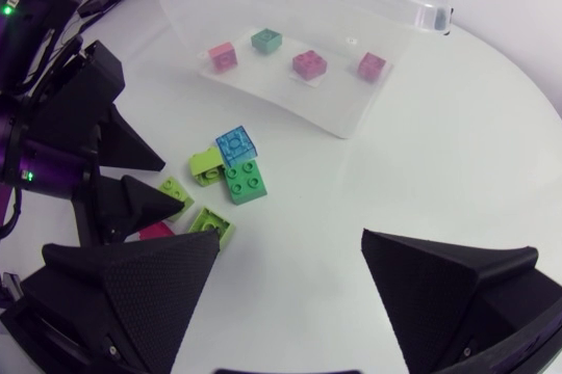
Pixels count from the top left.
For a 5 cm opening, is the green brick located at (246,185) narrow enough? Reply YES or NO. YES.
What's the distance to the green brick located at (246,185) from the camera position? 212 mm.
